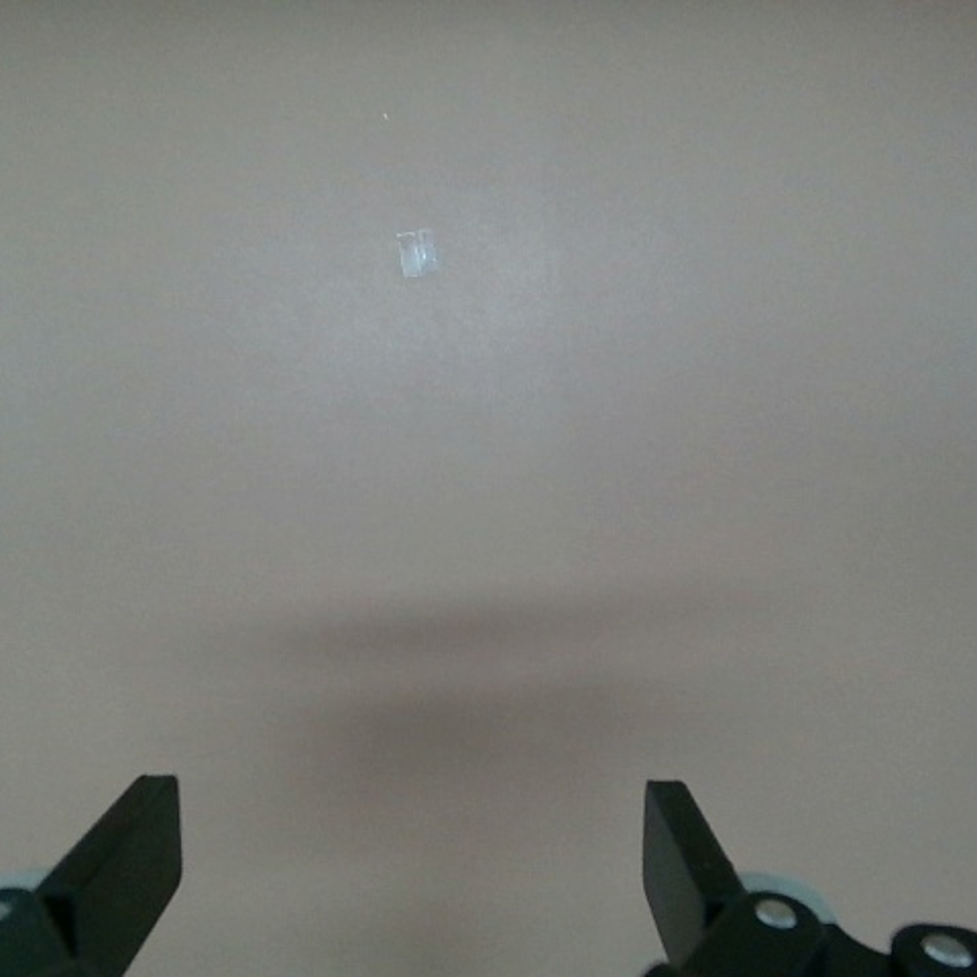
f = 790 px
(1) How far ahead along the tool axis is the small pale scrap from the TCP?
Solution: 38.8cm.
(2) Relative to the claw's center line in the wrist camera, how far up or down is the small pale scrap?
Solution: Up by 19.0cm.
